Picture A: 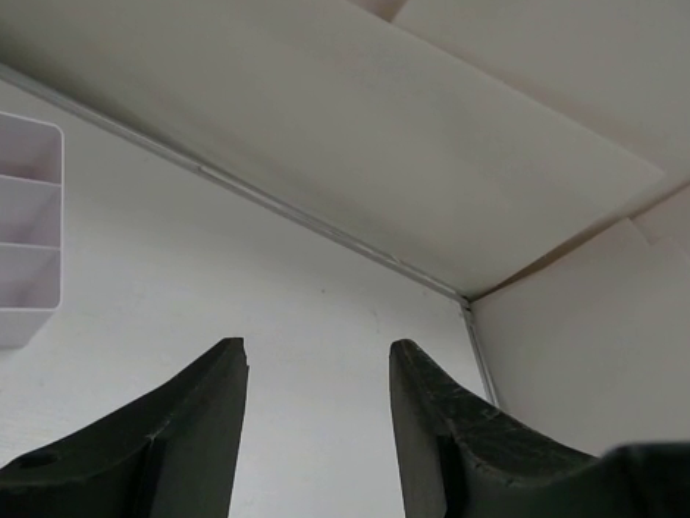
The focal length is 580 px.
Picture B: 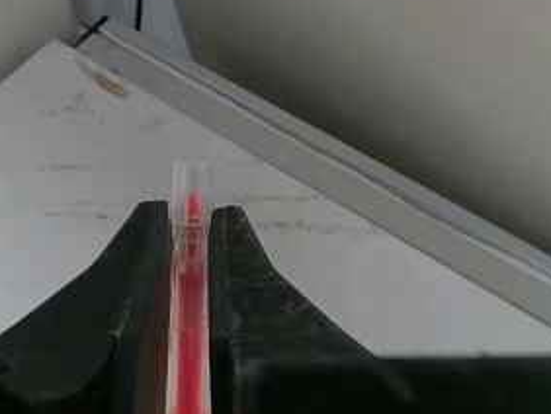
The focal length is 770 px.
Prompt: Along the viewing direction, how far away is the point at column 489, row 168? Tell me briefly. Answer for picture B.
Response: Somewhere near 0.46 m.

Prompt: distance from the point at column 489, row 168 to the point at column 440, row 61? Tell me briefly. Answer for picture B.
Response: Straight line: 0.08 m.

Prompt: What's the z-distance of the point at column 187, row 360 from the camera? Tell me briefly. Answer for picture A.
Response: Its depth is about 0.62 m.

